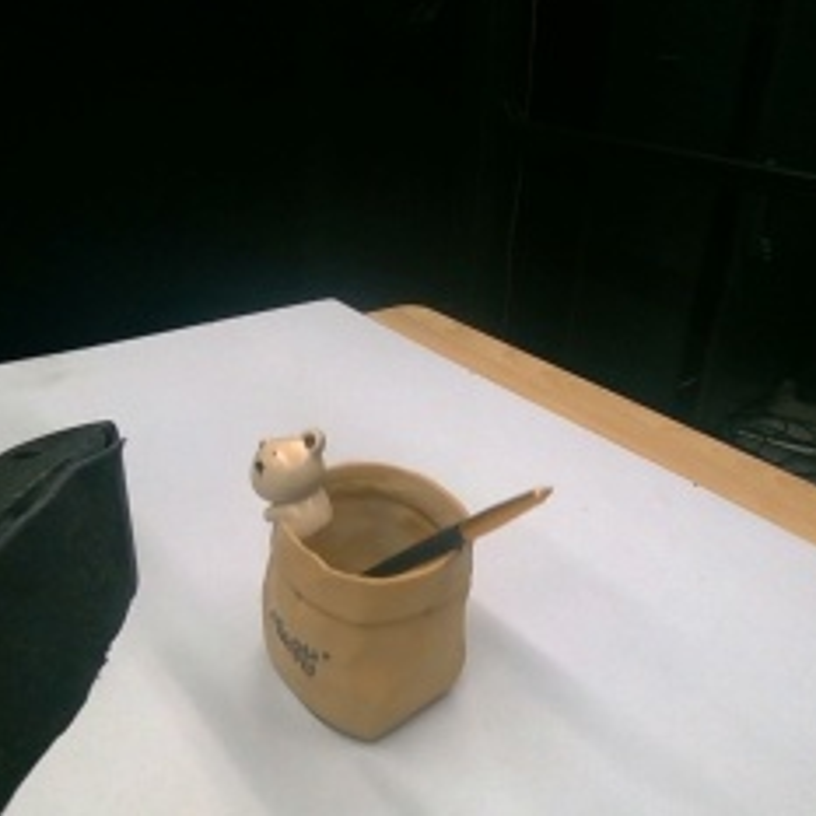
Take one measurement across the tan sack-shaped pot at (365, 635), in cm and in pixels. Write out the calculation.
True size ≈ 10.3 cm
Opposite edges: (354, 737), (377, 468)
Size in the image = √((377 - 354)² + (737 - 468)²) = 270 px
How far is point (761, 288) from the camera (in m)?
1.666
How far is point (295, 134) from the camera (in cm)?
124.5
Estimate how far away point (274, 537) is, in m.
0.282
